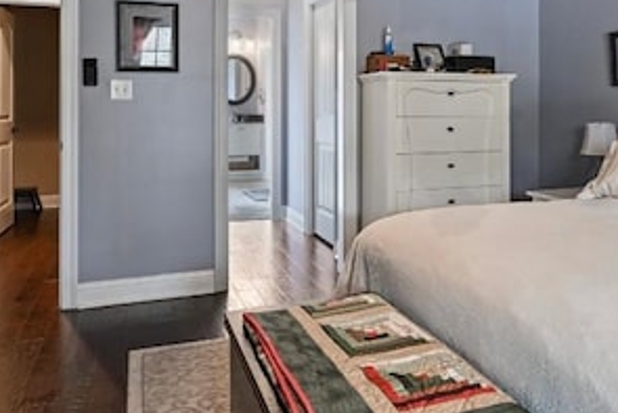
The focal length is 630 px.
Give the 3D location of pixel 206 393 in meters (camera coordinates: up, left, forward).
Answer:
(-0.70, 0.38, 2.60)

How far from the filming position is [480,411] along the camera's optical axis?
3.91ft

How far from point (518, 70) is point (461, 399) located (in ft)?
11.5

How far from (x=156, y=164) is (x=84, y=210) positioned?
44 cm

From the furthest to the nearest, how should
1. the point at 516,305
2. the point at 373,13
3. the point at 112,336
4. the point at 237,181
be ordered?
the point at 237,181, the point at 373,13, the point at 112,336, the point at 516,305

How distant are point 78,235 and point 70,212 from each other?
138 mm

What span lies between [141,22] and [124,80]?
0.34 metres

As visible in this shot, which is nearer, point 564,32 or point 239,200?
point 564,32

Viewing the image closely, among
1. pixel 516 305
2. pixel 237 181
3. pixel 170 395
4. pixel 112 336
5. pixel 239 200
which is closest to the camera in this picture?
pixel 516 305

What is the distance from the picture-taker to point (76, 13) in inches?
135

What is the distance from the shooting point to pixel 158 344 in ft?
10.3

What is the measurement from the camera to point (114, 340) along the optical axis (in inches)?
126

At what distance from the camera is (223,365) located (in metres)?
2.86

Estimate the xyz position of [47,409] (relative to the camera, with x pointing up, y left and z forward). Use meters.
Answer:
(-0.71, 0.93, 2.53)

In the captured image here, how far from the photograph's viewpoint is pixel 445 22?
407 cm

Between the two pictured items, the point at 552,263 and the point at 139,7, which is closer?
the point at 552,263

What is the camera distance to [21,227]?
19.9 ft

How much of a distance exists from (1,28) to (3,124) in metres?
0.84

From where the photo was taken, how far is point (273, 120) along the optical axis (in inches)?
252

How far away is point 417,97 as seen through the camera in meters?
3.65

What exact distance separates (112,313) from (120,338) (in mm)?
393

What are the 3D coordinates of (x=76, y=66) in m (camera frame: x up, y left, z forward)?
(0.78, 1.24, 3.48)

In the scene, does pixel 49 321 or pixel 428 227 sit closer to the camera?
pixel 428 227
